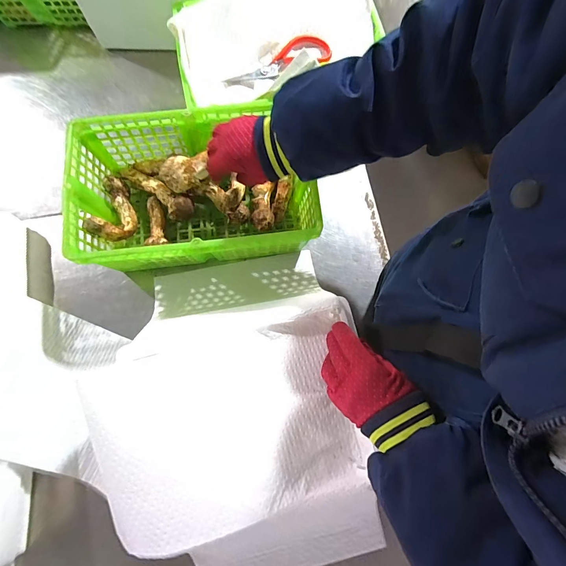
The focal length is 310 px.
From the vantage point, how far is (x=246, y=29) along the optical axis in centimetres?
54.1

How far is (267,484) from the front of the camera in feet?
1.138

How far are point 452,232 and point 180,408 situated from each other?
1.247 feet

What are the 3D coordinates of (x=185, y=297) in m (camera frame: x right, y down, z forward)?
(-0.158, 0.023, 0.509)

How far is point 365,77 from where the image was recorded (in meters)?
0.299

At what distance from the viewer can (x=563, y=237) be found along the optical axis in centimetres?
14.4

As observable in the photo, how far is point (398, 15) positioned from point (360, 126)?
1130mm

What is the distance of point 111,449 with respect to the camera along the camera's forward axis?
0.341m

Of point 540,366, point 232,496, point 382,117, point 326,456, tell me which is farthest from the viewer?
point 326,456

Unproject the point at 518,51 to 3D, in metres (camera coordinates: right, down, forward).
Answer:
(0.158, -0.155, 0.209)

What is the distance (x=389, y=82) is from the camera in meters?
0.291

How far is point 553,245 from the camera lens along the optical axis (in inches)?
5.78

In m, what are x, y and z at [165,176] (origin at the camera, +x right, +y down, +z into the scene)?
(-0.176, -0.158, 0.466)

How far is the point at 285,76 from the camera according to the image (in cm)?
46.4

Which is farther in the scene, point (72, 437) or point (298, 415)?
point (72, 437)

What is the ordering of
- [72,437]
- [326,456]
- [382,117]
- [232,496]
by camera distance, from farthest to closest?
1. [72,437]
2. [326,456]
3. [232,496]
4. [382,117]

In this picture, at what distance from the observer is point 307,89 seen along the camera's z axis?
321mm

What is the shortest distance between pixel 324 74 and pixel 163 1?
0.462m

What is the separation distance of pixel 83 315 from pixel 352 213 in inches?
19.14

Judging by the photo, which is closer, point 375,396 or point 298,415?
point 375,396

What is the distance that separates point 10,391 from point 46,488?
160 millimetres

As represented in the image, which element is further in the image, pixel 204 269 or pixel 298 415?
pixel 204 269

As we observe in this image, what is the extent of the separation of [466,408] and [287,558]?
0.351m
